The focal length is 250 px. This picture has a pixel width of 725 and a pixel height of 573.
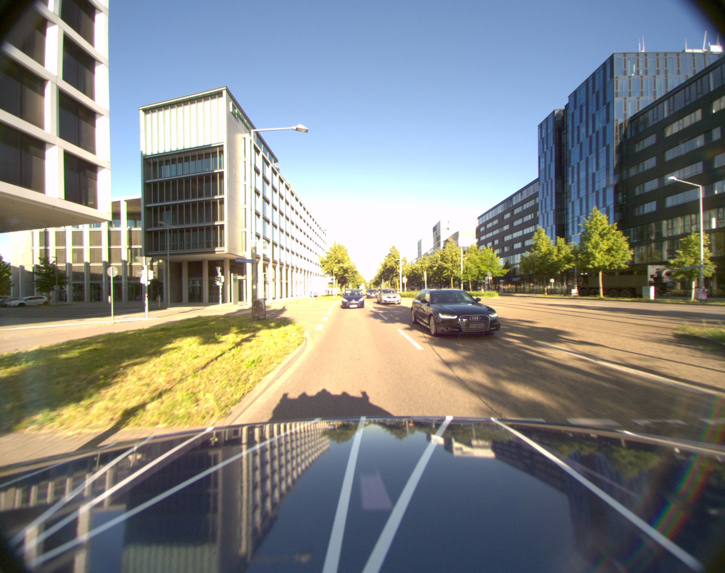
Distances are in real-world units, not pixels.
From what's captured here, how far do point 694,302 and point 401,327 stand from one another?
30504 millimetres

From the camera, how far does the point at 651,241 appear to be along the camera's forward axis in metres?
37.8

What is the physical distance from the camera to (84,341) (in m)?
10.1

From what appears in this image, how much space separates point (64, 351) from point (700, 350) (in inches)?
667

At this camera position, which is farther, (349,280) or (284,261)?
(349,280)

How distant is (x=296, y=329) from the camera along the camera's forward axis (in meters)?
9.55

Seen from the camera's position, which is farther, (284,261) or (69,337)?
(284,261)

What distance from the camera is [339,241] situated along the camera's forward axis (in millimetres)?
52471

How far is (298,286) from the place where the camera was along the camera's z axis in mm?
69450

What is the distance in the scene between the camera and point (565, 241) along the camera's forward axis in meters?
39.6

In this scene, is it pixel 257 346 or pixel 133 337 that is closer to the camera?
pixel 257 346

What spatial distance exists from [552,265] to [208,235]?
50.9 m

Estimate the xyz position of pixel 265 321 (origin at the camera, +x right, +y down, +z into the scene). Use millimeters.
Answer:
(-4935, 1613, 12782)

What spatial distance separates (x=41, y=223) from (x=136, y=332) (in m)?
12.5

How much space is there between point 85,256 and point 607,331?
76.9 m

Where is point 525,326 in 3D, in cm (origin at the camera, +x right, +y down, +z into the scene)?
(632, 145, 997)

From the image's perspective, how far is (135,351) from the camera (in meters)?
7.19

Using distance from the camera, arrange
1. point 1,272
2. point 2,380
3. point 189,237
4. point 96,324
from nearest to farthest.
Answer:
point 2,380 → point 96,324 → point 189,237 → point 1,272

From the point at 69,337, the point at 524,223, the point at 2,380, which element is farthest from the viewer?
the point at 524,223

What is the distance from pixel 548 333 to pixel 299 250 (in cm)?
6107

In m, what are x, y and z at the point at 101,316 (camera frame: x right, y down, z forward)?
(-21.36, 2.23, 20.73)

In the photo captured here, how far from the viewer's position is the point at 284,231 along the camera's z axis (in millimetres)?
52976

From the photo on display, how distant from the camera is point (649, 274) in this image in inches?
1111
